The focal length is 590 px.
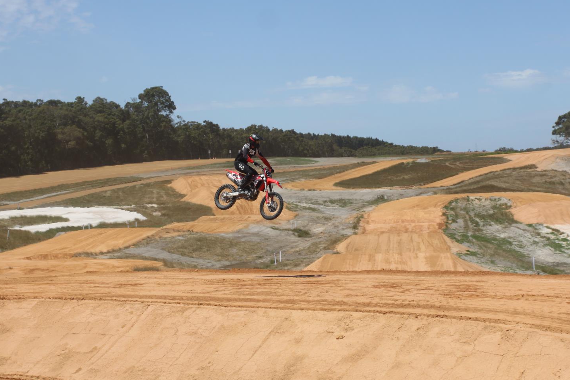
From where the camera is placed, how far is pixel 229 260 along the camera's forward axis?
3520 cm

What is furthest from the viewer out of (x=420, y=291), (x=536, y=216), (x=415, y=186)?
(x=415, y=186)

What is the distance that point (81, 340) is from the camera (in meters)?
17.2

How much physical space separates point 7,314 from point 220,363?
8042 millimetres

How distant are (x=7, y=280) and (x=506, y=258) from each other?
25.4 metres

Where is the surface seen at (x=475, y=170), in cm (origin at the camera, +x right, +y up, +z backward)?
(2302, 242, -7189)

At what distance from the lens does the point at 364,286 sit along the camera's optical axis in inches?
808

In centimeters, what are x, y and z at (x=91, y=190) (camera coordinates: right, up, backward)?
(-2303, -12, -7040)

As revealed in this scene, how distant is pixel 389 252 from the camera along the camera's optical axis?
1295 inches

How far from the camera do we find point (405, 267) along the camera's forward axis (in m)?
30.0

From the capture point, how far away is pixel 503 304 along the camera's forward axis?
16335 mm

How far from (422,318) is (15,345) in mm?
11754

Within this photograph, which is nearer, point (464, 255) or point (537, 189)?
point (464, 255)

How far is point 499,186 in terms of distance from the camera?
53.4 metres

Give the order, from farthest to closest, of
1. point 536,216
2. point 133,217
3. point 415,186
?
point 415,186 > point 133,217 > point 536,216

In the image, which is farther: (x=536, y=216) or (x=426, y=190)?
(x=426, y=190)

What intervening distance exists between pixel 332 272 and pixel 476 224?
55.9ft

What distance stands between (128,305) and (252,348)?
5.02m

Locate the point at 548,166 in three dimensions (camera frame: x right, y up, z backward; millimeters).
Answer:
(30133, 2741, -68166)

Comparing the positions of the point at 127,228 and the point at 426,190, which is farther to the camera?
the point at 426,190

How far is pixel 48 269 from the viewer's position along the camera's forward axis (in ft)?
97.3

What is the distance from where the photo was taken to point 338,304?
17.2 meters

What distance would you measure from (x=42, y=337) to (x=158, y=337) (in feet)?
12.6
